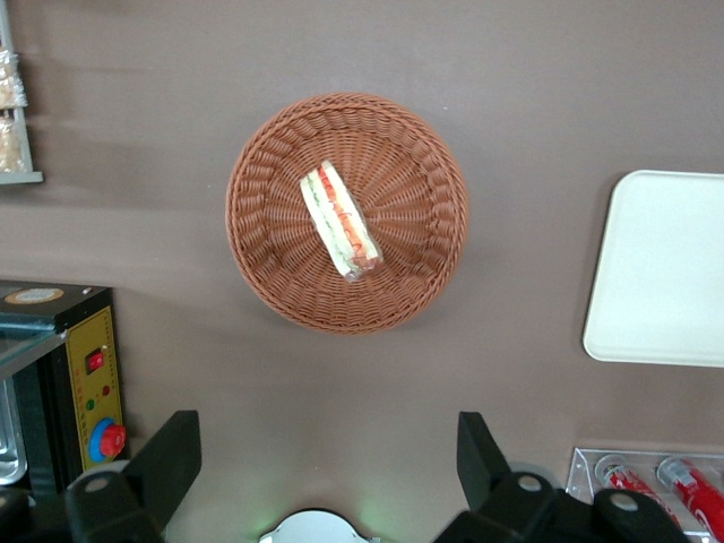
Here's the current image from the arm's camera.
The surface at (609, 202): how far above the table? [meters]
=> approximately 0.000 m
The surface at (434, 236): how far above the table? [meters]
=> approximately 0.021 m
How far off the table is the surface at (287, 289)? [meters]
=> approximately 0.028 m
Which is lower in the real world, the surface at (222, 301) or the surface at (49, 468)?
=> the surface at (222, 301)
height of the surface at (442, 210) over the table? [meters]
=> approximately 0.031 m
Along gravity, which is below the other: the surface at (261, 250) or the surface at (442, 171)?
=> the surface at (261, 250)
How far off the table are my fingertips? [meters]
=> approximately 0.440 m
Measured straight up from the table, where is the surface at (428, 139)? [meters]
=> approximately 0.058 m
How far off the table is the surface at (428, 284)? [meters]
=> approximately 0.047 m
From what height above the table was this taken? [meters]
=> approximately 0.582 m
